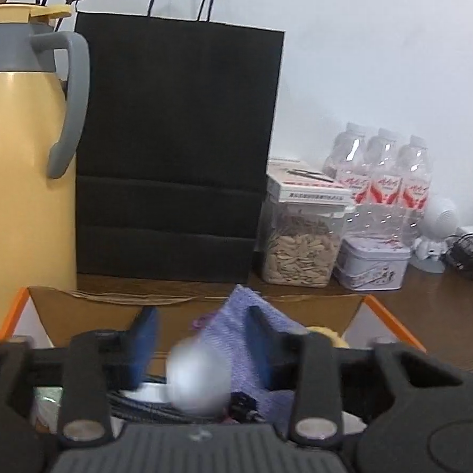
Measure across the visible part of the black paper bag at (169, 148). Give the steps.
Actual span ≈ 32.8 cm
Opposite edges: (159, 279), (180, 19)
Apparent span = sqrt((180 - 159)^2 + (279 - 19)^2) = 261 px
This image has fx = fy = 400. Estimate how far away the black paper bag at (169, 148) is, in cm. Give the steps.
Distance = focal length * actual span / apparent span = 400 * 32.8 / 261 = 50.3 cm
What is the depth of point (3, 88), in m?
0.30
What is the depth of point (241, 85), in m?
0.45
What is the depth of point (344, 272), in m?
0.54
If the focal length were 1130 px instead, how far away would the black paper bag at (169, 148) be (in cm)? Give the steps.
Distance = focal length * actual span / apparent span = 1130 * 32.8 / 261 = 142.0 cm
